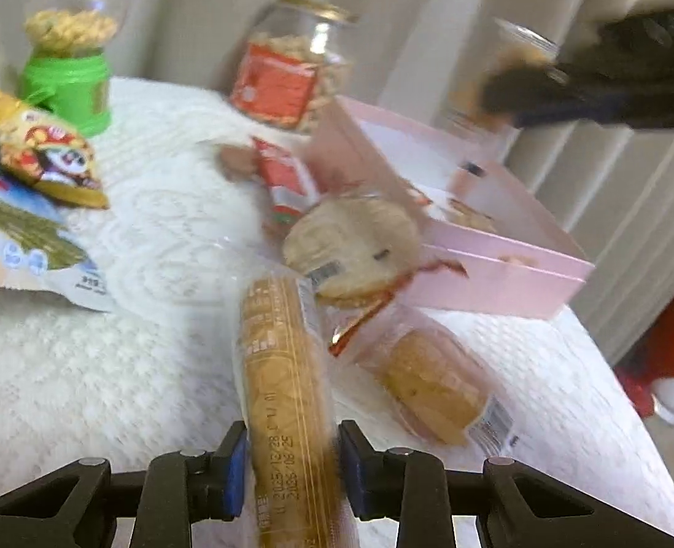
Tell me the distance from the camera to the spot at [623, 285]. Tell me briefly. 100.3 centimetres, roughly.
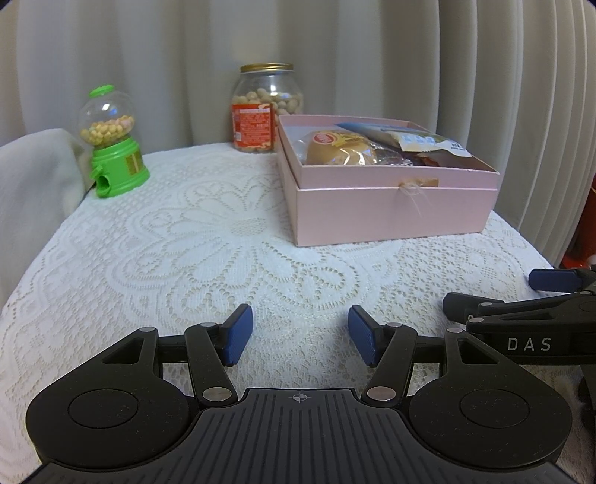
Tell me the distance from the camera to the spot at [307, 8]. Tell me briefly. 35.4 centimetres, roughly.
